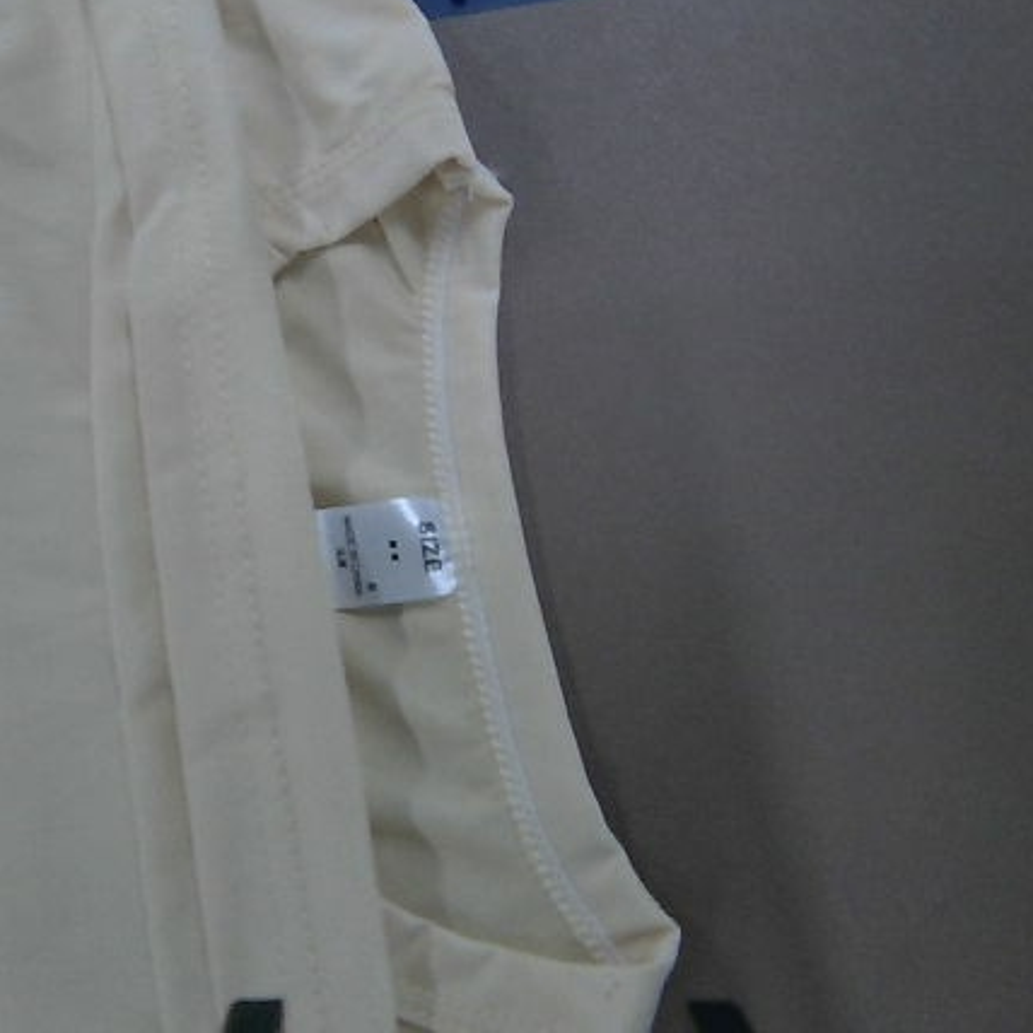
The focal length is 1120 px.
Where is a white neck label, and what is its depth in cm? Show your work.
Location: (392, 563)
Endpoints: (330, 562), (444, 546)
Size in the image = √((444 − 330)² + (562 − 546)²) = 115 px
Actual size ≈ 2.3 cm
Distance from the camera = focal length × actual size ÷ size in the image = 1120 × 2.3 ÷ 115 = 22.4 cm
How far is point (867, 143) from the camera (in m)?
0.24
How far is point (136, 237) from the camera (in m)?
0.24
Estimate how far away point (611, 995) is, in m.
0.21
